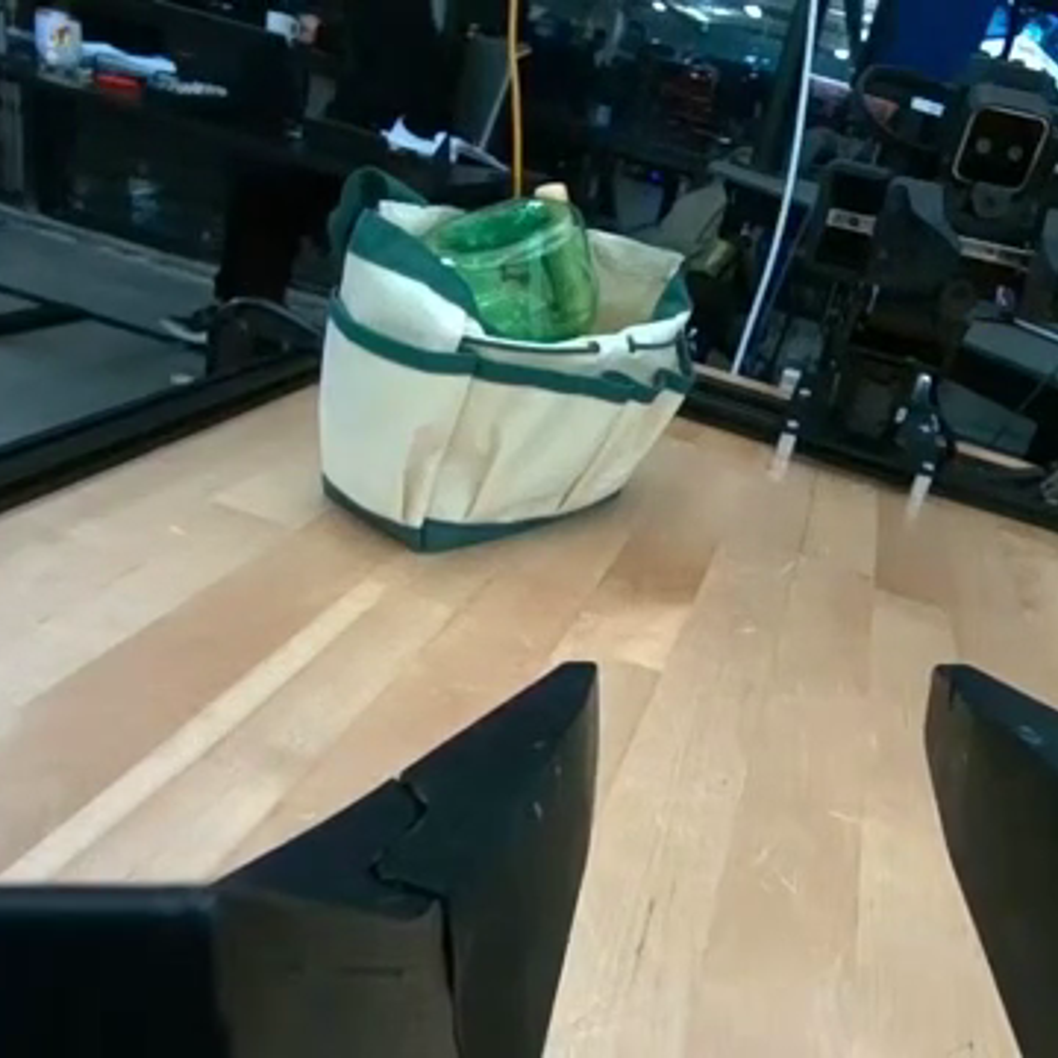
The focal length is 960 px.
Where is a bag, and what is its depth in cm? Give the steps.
Pixel: (492, 430)
Opposite edges: (327, 342), (662, 431)
Apparent size = √((662 - 327)² + (431 - 342)²) = 347 px
Physical size ≈ 17.7 cm
Distance = focal length · physical size / apparent size = 960 · 17.7 / 347 = 49.0 cm
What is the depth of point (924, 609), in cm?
55.5
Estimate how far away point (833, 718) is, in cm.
42.7
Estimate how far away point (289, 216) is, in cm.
232.3
